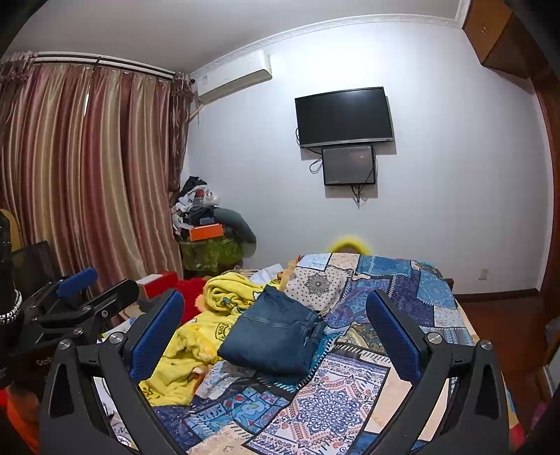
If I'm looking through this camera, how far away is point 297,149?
1.57 meters.
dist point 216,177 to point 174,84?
1.16 meters.
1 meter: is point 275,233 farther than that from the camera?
Yes.
